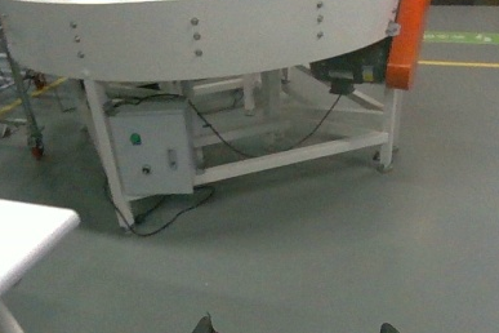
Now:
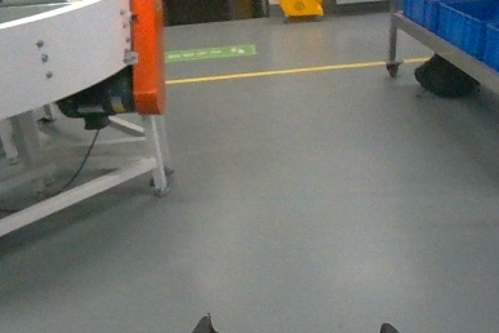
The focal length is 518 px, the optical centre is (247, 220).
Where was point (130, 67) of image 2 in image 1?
[390, 39]
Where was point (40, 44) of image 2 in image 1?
[319, 5]
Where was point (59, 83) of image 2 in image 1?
[326, 44]
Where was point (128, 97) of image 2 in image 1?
[379, 68]
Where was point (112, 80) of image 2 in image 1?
[369, 49]
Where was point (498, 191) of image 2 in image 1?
out of view
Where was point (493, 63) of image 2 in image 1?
out of view
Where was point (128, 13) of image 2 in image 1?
out of view
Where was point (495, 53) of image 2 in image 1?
out of view
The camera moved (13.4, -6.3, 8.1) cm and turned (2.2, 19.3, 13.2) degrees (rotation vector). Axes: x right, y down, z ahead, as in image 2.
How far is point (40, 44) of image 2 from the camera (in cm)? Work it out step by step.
Match in image 1: (319, 5)
Lens distortion: small
Without the rotation = (319, 5) rotated by (-2.2, -19.3, -13.2) degrees = (95, 32)
Disparity in x = 95 - 40 = 55 px
Pixels from centre = 95 - 247 = -152 px
Depth = (focal length · move right - pixels from centre · move ahead) / disparity = (518 · 13.4 - (-152) · 8.1) / 55 = (6941.2 - (-1231.2)) / 55 = 8172.4 / 55 = 148.6 cm
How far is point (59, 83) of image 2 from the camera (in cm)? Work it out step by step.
Match in image 1: (326, 44)
Lens distortion: small
Without the rotation = (326, 44) rotated by (-2.2, -19.3, -13.2) degrees = (111, 70)
Disparity in x = 111 - 59 = 52 px
Pixels from centre = 111 - 247 = -136 px
Depth = (focal length · move right - pixels from centre · move ahead) / disparity = (518 · 13.4 - (-136) · 8.1) / 52 = (6941.2 - (-1101.6)) / 52 = 8042.8 / 52 = 154.7 cm
